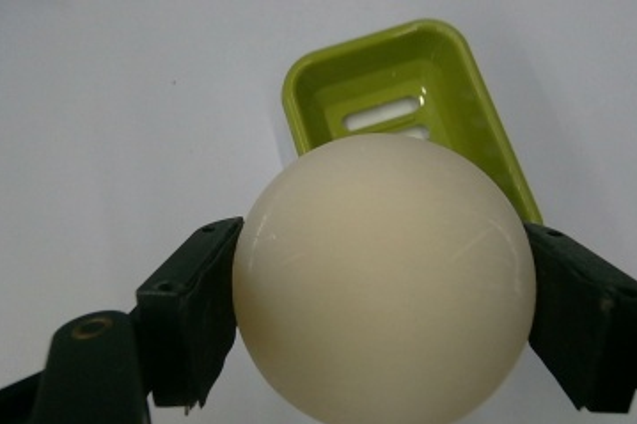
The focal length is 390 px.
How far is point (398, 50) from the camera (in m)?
0.194
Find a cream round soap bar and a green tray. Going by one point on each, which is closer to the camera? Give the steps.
Cream round soap bar: at (385, 279), depth ~ 7.5 cm
Green tray: at (393, 82), depth ~ 21.0 cm
Comparison: 7.5 < 21.0
Closer: cream round soap bar
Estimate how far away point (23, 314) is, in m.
0.210
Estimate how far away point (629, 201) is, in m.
0.199
